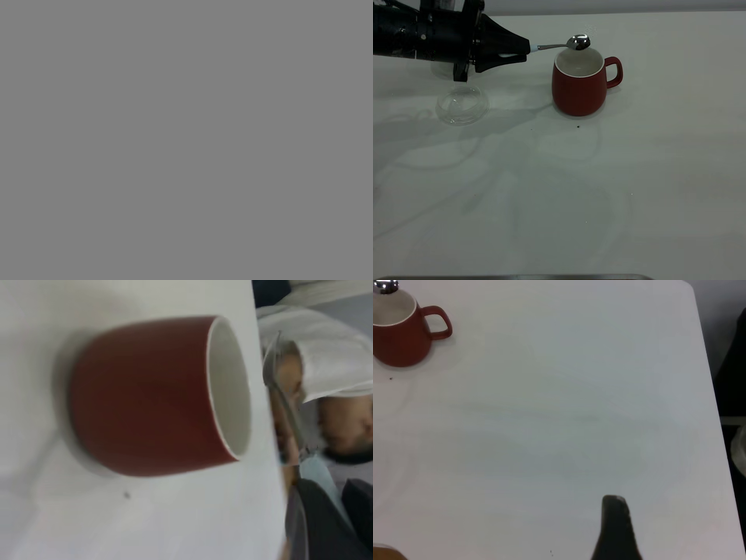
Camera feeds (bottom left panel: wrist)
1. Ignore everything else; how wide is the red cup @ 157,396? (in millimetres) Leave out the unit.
110
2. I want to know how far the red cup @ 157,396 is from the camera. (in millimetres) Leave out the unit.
171
